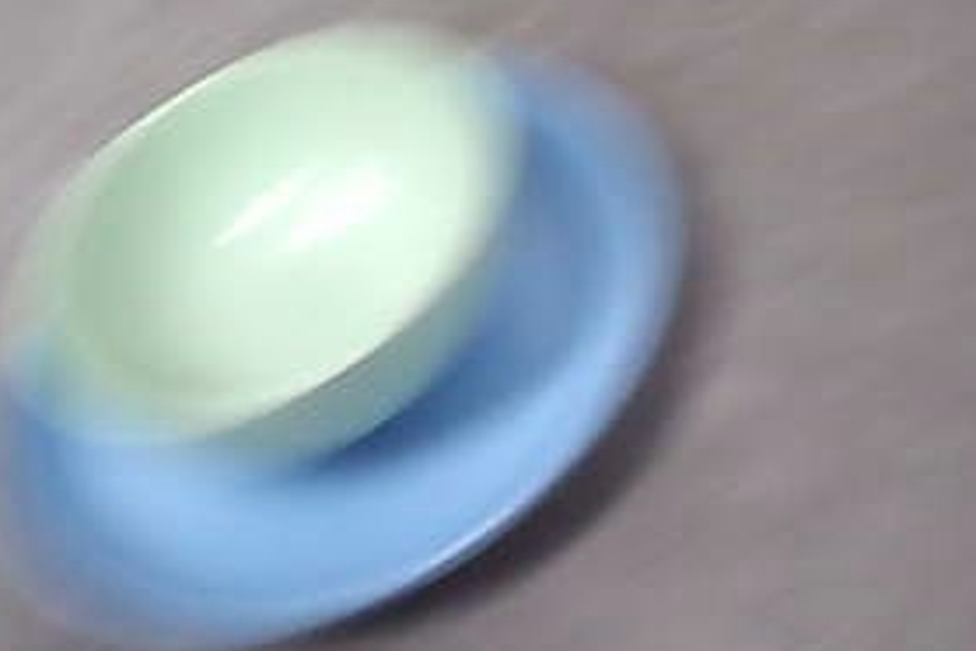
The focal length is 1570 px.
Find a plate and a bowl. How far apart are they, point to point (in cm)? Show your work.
Plate: at (173, 551), depth ≈ 44.2 cm
Bowl: at (260, 271), depth ≈ 48.5 cm
Difference across the image ≈ 8.5 cm
Depth difference = 48.5 - 44.2 = 4.3 cm
Distance = sqrt(difference across the image^2 + depth difference^2) = sqrt(8.5^2 + 4.3^2) = 9.5 cm
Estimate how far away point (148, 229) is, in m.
0.47
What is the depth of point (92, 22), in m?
0.62
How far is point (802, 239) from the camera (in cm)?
44.8
